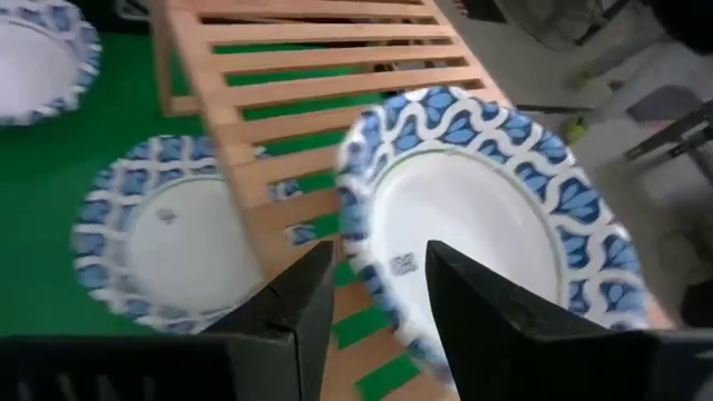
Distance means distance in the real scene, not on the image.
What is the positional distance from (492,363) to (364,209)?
9.8 centimetres

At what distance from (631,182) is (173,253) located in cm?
261.6

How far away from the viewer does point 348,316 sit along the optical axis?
0.170 meters

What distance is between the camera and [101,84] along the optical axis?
0.372 metres

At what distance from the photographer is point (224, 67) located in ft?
0.730

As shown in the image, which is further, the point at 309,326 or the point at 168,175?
the point at 168,175

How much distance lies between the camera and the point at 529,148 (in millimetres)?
239

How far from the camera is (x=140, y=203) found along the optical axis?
317 mm

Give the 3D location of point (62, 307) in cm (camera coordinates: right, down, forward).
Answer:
(-21.8, 8.1, 27.1)

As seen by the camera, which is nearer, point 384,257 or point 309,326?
point 309,326

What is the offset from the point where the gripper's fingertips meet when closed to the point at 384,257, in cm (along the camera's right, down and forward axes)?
(0.5, 1.0, 7.2)

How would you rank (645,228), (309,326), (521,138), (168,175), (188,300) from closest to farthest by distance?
(309,326)
(521,138)
(188,300)
(168,175)
(645,228)

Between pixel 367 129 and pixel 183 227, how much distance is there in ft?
0.748

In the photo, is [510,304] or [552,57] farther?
[552,57]

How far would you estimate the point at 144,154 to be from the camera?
30.9 cm

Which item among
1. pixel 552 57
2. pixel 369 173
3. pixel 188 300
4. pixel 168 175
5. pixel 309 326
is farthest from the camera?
pixel 552 57

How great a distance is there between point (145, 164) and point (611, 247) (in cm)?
35.1

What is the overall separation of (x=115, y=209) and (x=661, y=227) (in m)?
2.627

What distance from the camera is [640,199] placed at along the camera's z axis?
2.114 meters

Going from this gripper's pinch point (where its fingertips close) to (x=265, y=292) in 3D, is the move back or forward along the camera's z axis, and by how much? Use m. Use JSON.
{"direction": "back", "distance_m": 0.037}

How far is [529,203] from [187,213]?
0.944 ft

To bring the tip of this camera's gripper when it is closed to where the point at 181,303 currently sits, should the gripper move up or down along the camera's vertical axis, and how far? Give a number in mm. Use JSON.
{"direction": "down", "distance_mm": 66}

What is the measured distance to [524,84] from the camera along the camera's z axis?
231.6 cm

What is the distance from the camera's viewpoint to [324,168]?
0.205 m

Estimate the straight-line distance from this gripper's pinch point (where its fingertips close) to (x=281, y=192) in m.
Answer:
0.101

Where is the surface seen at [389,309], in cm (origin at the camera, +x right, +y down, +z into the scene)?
(1.4, 4.2, 14.1)

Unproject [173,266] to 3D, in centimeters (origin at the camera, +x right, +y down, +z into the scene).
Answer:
(-15.5, 5.7, 31.1)
